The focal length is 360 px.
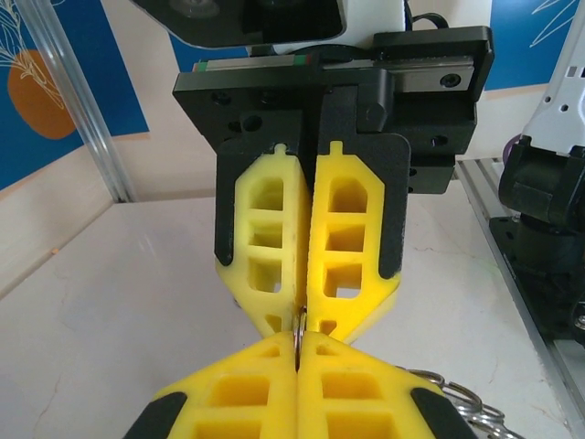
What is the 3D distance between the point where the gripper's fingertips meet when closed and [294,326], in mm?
10

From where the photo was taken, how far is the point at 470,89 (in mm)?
113

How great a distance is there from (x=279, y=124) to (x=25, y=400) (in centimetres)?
44.6

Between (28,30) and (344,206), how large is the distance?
32.16 inches

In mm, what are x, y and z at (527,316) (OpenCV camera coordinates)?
(235, 98, 357)

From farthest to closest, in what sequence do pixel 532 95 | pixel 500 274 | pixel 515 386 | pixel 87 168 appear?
pixel 87 168
pixel 532 95
pixel 500 274
pixel 515 386

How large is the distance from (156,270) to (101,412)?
22.4cm

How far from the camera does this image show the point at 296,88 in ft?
0.36

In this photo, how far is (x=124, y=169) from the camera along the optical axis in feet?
2.69

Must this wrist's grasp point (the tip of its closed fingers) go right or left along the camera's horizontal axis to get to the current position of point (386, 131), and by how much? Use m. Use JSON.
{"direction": "right", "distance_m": 0.025}

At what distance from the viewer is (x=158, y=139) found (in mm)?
770

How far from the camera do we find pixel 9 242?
0.60m

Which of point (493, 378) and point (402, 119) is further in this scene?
point (493, 378)

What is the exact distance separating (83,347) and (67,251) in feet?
0.92

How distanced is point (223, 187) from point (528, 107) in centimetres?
67.6

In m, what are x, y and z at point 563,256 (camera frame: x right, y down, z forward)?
(0.275, 0.038, 0.361)

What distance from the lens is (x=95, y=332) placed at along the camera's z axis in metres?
0.45

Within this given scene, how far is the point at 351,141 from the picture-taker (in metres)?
0.10

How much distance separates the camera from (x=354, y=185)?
0.336 ft

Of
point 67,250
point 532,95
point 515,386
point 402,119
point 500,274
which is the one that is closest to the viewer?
point 402,119

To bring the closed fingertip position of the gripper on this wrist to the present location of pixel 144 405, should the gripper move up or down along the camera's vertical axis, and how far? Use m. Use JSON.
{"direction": "down", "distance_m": 0.147}

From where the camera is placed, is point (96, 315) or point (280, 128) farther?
point (96, 315)

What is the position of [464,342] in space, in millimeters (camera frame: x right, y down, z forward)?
(166, 119, 344)

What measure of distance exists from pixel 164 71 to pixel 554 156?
651 millimetres

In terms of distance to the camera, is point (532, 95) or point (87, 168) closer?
point (532, 95)

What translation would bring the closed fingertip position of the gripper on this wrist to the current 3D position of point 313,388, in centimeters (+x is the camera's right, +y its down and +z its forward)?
(0.2, -0.4, -2.8)

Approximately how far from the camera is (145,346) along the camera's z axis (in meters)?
0.41
